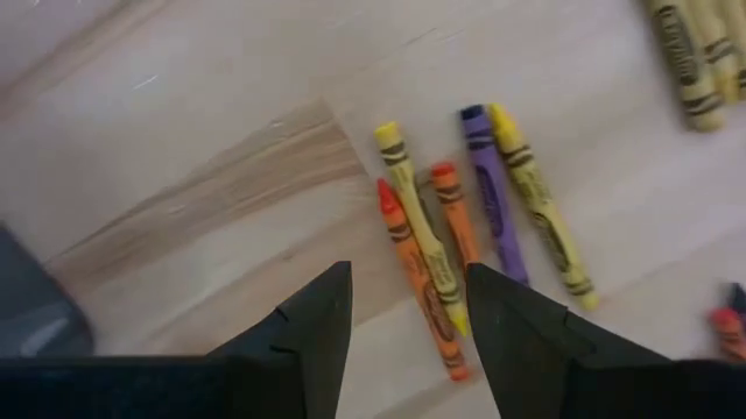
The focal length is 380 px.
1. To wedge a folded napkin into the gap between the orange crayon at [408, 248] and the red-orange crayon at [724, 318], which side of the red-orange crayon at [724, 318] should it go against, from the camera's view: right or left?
Left.
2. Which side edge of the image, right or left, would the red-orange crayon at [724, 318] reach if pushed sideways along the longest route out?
Left.
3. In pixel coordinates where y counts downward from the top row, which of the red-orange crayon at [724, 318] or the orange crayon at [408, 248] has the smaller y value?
The orange crayon.
